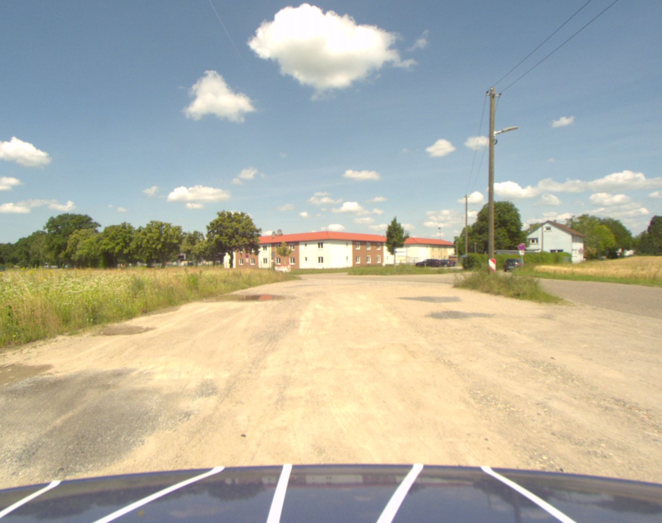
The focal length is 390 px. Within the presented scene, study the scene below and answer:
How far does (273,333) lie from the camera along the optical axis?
343 inches

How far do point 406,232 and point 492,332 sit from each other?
38.1 m

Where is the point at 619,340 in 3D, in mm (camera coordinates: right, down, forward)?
(5176, 1451, 7673)

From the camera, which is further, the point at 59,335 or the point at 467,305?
the point at 467,305

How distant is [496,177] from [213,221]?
47435 millimetres

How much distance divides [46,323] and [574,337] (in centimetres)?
1105

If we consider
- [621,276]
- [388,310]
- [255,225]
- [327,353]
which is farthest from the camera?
[255,225]

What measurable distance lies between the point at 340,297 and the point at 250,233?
4348 centimetres

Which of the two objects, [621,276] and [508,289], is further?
[621,276]

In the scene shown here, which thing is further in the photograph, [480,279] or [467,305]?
[480,279]

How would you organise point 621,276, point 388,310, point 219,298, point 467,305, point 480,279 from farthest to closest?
point 621,276, point 219,298, point 480,279, point 467,305, point 388,310

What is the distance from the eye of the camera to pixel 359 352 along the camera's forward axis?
22.7 ft

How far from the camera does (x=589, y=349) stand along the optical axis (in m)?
7.07

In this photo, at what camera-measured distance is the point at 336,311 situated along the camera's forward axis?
40.6ft

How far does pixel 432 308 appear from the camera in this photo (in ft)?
40.8

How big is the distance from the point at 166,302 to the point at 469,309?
1020cm

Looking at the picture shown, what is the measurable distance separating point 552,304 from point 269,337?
355 inches

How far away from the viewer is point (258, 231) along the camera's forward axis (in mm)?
60735

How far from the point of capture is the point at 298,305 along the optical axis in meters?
14.2

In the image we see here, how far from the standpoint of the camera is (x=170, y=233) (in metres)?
74.4

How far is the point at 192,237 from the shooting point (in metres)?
65.9

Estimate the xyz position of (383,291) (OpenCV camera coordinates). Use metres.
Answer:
(2.38, 1.46, 18.99)

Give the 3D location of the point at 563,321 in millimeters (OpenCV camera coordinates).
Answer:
(5397, 1428, 9806)
